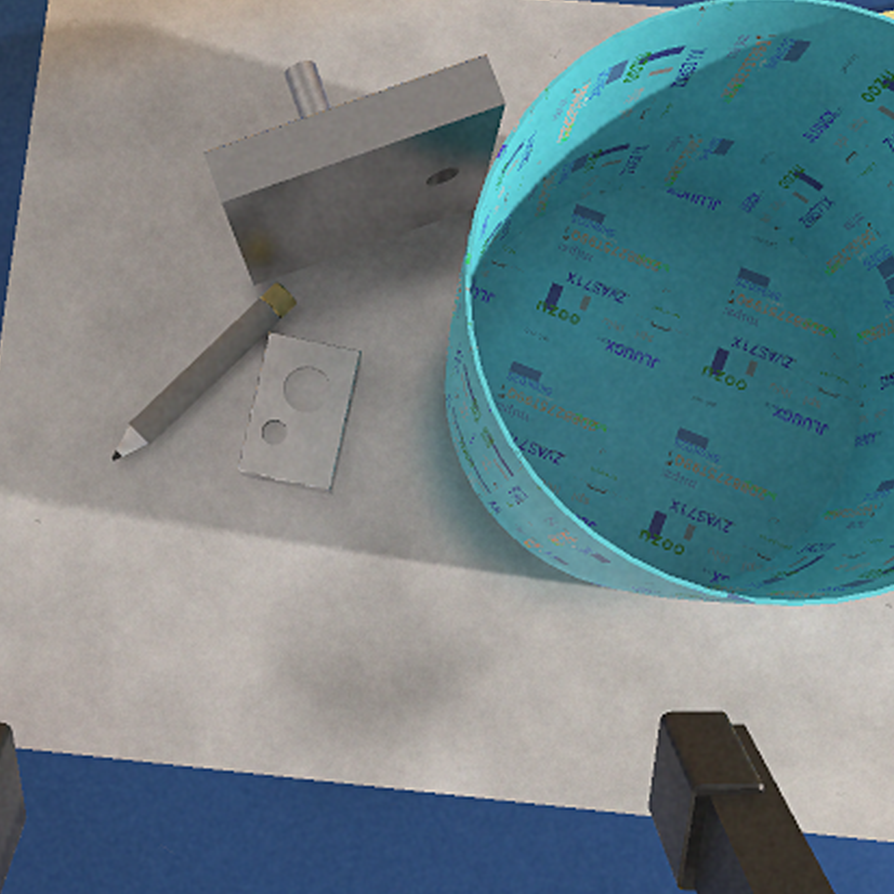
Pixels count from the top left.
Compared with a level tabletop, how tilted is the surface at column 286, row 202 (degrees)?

around 90 degrees

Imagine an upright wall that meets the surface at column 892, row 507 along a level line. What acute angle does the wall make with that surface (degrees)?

around 2 degrees

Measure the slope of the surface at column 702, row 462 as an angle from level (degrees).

around 0 degrees

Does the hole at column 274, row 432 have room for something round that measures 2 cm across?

no

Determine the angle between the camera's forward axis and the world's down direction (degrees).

around 8 degrees

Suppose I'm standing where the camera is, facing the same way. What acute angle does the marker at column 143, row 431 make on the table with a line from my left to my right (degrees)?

around 45 degrees

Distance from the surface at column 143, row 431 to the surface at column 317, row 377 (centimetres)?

around 8 cm

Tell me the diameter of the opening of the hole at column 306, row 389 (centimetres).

around 2 cm

